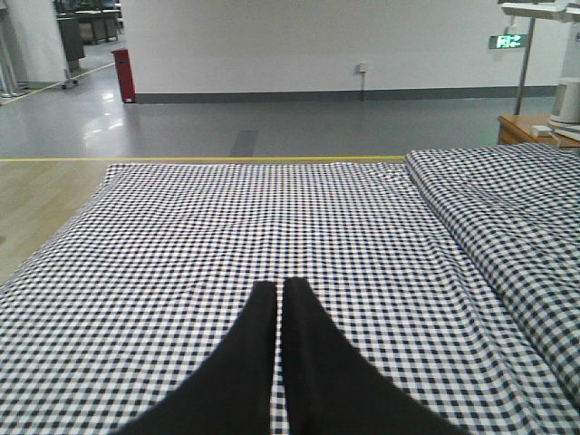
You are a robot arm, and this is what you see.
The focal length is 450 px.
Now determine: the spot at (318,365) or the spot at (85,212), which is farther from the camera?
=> That would be the spot at (85,212).
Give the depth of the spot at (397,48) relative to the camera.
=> The camera is 4.22 m from the spot at (397,48).
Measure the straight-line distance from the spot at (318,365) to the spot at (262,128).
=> It's about 3.62 m.
